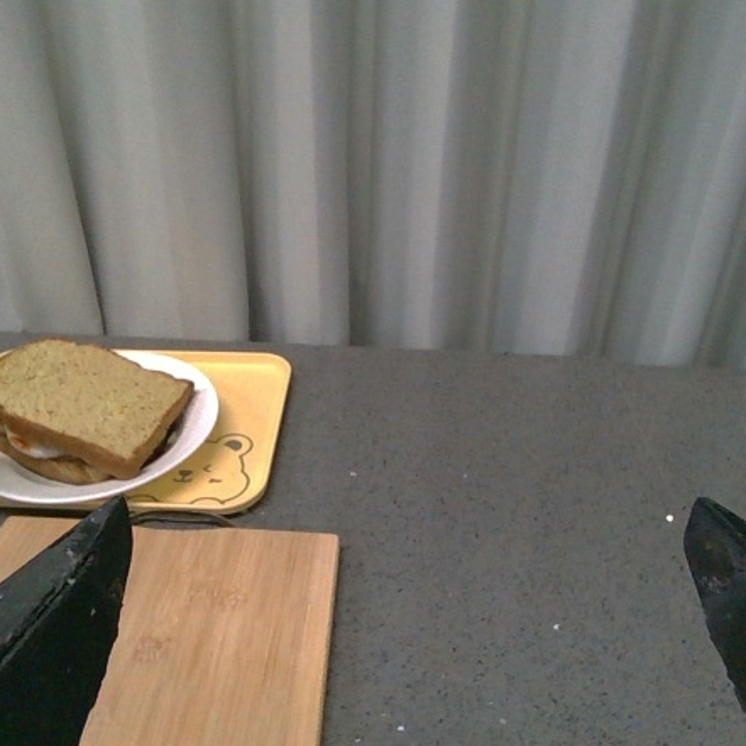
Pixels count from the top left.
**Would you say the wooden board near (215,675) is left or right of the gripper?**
left

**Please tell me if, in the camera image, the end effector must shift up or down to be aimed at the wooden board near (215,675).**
down

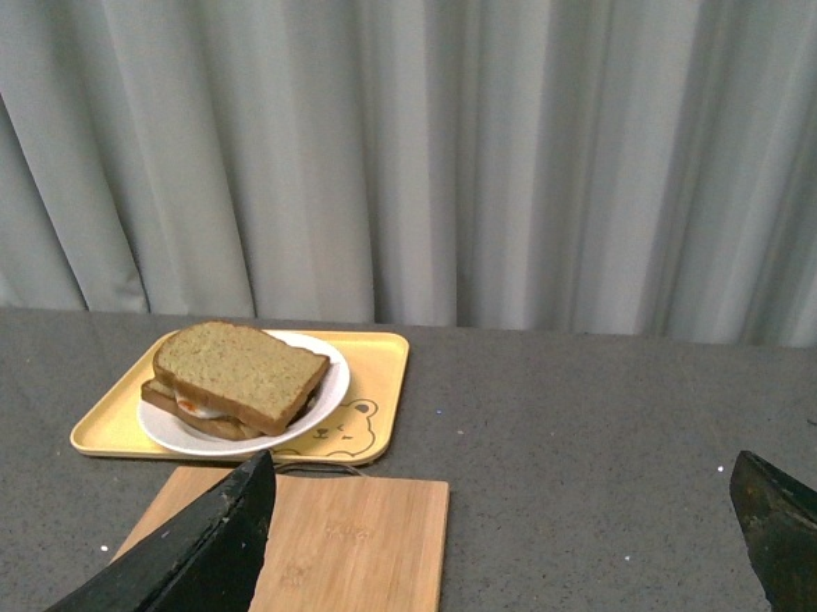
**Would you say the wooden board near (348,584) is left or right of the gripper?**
left

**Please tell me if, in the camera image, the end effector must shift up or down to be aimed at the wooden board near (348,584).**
down

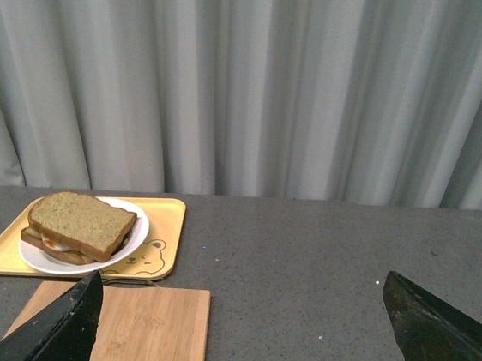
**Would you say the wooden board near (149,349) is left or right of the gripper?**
left

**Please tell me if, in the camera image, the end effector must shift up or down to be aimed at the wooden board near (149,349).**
down

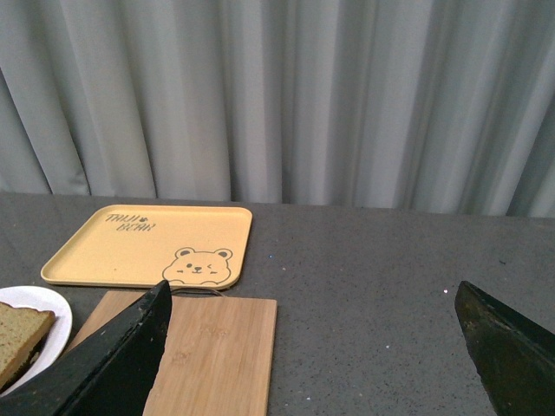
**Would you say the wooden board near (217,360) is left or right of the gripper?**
left

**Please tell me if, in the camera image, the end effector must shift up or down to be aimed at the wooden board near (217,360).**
down

